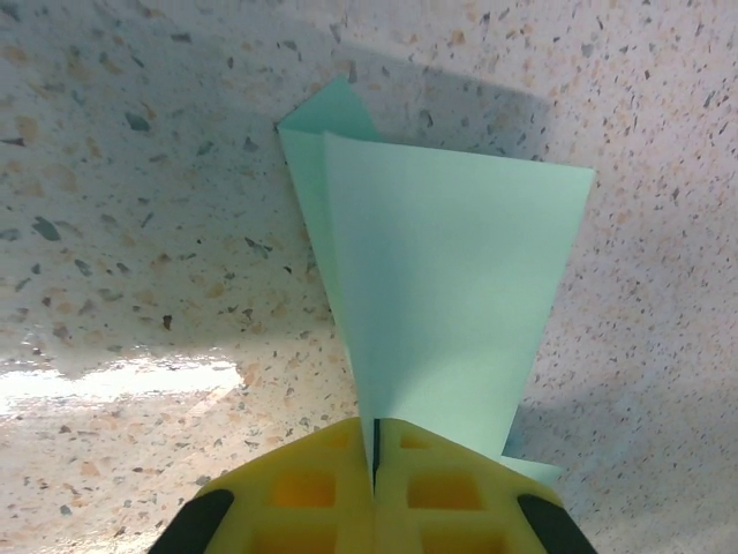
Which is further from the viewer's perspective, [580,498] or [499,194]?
[580,498]

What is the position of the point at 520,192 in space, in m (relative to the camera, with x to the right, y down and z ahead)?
(0.039, -0.022, 0.115)

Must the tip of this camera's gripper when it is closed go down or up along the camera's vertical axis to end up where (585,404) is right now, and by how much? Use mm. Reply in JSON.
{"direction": "down", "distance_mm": 19}

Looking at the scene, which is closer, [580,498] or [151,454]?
[151,454]

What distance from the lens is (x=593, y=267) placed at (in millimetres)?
156

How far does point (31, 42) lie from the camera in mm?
74

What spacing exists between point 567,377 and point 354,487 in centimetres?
13.6

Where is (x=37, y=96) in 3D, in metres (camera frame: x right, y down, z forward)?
(-0.057, -0.031, 0.077)

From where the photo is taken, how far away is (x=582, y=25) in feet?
0.390

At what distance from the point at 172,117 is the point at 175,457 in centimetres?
8.2

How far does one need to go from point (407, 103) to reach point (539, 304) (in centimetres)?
7.1

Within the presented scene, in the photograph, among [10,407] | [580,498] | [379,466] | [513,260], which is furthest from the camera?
[580,498]

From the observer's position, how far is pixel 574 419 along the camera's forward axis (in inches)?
7.35

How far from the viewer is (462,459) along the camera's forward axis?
7.0cm

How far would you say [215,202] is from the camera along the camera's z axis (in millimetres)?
96

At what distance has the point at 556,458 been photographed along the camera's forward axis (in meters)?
0.191

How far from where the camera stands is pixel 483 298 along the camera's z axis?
0.127 meters

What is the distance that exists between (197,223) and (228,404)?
0.048 m

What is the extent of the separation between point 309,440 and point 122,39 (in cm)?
7.8

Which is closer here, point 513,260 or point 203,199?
point 203,199

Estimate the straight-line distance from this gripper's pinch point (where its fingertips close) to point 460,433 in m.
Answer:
0.062

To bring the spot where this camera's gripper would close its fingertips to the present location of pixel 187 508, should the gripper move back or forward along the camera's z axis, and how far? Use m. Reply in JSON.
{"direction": "back", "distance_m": 0.035}

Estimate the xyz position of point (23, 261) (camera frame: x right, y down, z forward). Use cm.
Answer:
(-6.6, -0.3, 8.4)

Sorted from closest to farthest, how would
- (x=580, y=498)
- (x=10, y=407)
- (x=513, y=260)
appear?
1. (x=10, y=407)
2. (x=513, y=260)
3. (x=580, y=498)

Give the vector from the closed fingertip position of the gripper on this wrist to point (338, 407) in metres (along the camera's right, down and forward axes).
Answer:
(-0.010, 0.004, 0.037)

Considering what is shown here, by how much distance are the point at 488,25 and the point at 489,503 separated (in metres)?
0.103

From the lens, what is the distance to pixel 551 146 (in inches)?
5.08
